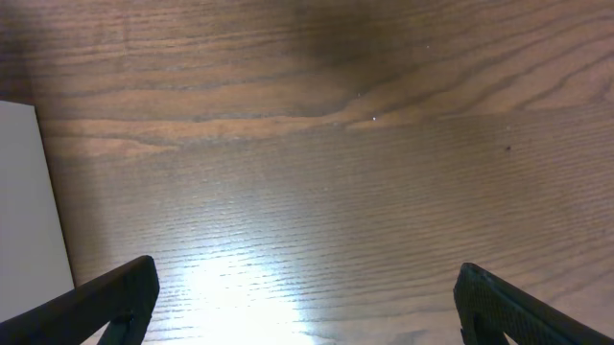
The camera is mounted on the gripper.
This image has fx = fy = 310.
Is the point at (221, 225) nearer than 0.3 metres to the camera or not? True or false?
true

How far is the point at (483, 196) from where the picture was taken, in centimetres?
The point at (483, 196) sits about 26.4 centimetres away.

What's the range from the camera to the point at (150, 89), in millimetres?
Somewhere near 250 millimetres.

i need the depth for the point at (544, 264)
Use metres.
The depth is 0.269 metres.

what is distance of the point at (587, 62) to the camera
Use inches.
Around 10.2 inches.

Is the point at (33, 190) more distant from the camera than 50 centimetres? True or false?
false

